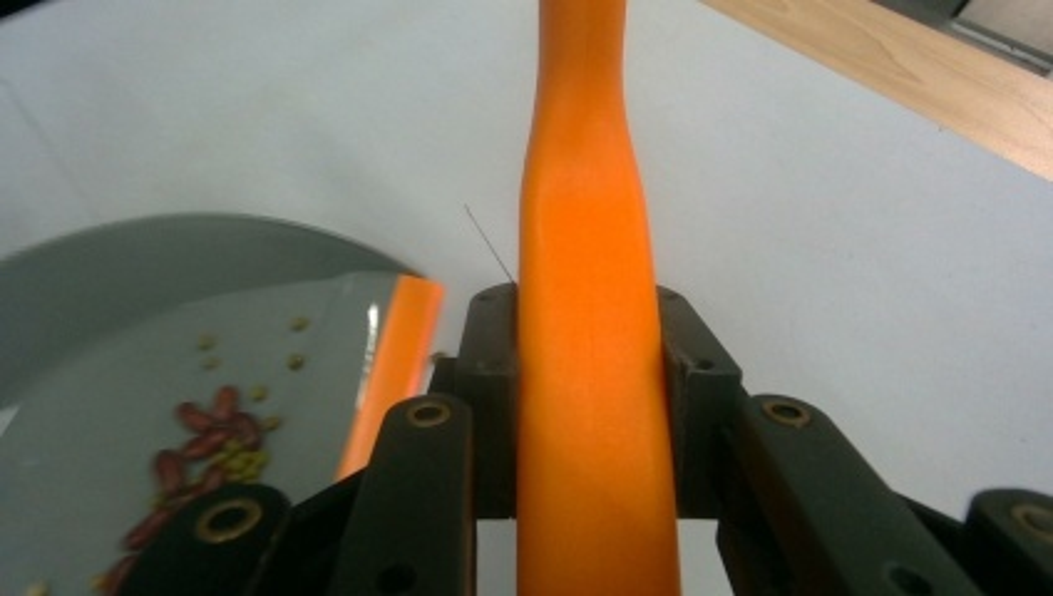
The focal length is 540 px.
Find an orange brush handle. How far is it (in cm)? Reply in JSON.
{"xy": [597, 507], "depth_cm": 7.3}
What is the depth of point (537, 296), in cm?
8.9
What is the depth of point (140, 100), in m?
0.258
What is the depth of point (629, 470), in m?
0.075
